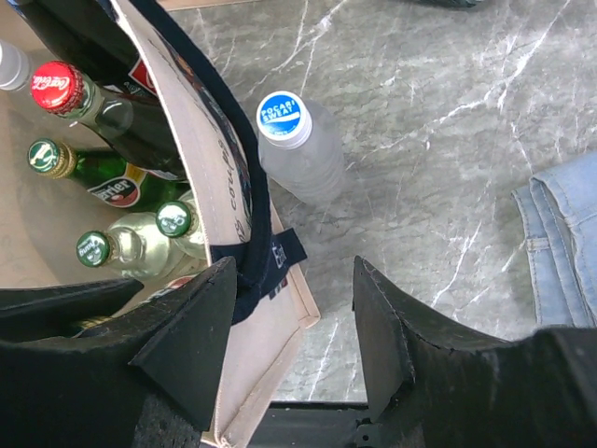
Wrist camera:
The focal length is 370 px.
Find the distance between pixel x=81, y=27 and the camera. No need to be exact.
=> 228 millimetres.
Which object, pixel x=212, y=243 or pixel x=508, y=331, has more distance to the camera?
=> Pixel x=508, y=331.
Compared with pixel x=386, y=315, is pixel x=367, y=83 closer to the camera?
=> No.
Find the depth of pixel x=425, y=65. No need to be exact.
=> 408 millimetres.
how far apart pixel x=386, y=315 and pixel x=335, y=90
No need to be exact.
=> 375 millimetres.
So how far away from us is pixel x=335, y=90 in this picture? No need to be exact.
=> 420 millimetres.
